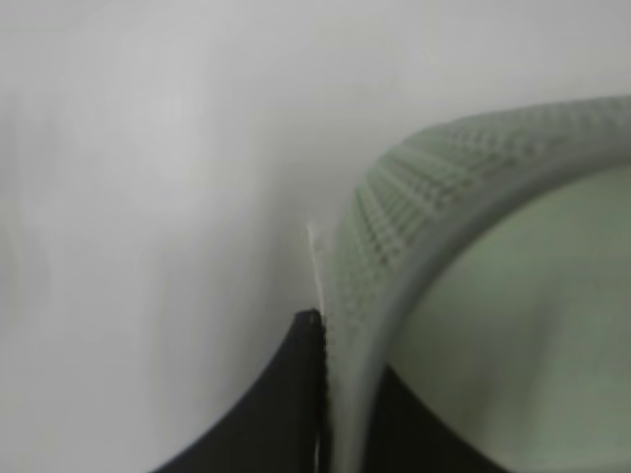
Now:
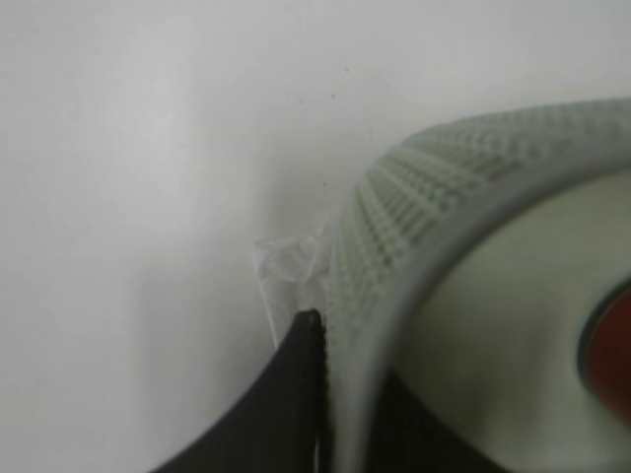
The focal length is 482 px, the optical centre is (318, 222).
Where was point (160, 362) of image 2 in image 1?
[221, 321]
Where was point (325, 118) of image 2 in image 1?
[382, 115]
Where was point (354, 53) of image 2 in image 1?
[411, 58]
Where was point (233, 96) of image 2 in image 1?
[303, 90]
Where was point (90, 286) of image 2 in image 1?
[166, 250]
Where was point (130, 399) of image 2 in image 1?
[193, 352]
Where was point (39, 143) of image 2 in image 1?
[134, 121]
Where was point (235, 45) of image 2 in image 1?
[308, 46]
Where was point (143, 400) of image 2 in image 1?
[204, 354]
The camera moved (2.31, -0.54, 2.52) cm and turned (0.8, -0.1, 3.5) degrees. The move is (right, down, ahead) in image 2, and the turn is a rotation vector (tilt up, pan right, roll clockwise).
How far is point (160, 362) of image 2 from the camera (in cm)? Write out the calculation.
In image 1: (221, 321)
Lens distortion: small
Corrected for the turn = (221, 321) rotated by (-0.8, 0.1, -3.5) degrees = (228, 334)
Parallax in x = 228 − 160 = 68 px
Pixels from centre = 228 − 318 = -90 px
Depth = (focal length × move right − pixels from centre × move ahead) ÷ parallax = (482 × 2.31 − (-90) × 2.52) ÷ 68 = (1113.42 − (-226.8)) ÷ 68 = 1340.22 ÷ 68 = 19.7 cm
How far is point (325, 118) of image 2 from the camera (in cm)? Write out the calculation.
In image 1: (382, 115)
Lens distortion: small
Corrected for the turn = (382, 115) rotated by (-0.8, 0.1, -3.5) degrees = (376, 118)
Parallax in x = 376 − 325 = 51 px
Pixels from centre = 376 − 318 = 58 px
Depth = (focal length × move right − pixels from centre × move ahead) ÷ parallax = (482 × 2.31 − 58 × 2.52) ÷ 51 = (1113.42 − 146.16) ÷ 51 = 967.26 ÷ 51 = 19.0 cm
